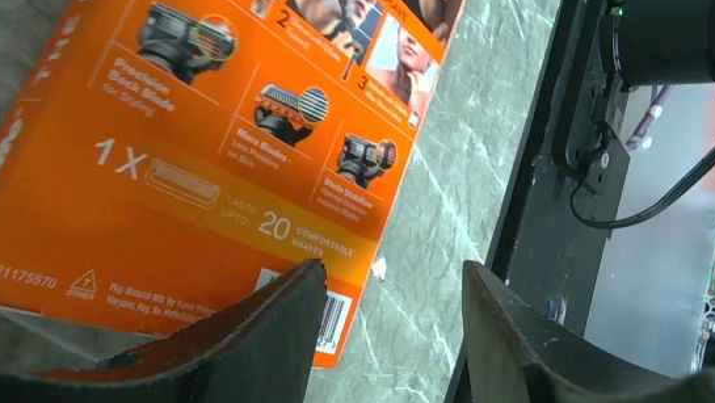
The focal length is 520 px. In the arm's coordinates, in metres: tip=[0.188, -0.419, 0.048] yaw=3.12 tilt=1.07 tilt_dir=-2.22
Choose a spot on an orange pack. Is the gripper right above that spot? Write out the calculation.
Orange pack: at (214, 121)
Spot straight below the gripper: (352, 263)
Error right in the image ≈ -0.045 m
Error up in the image ≈ 0.040 m
Image right, in the arm's axes = (cos(yaw), sin(yaw)) = (cos(3.12), sin(3.12)) = (-1.000, 0.022)
Image up, in the arm's axes = (-sin(yaw), cos(yaw)) = (-0.022, -1.000)
Move = error right · image right + error up · image up = -0.045 · (-1.000, 0.022) + 0.040 · (-0.022, -1.000) = (0.044, -0.041) m
New position = tip + move = (0.188, -0.419) + (0.044, -0.041) = (0.232, -0.460) m
Length of the move = √(0.044² + (-0.041)²) = 0.060 m
Lined up (within 0.02 m)? 0.060 ≥ 0.02, so no
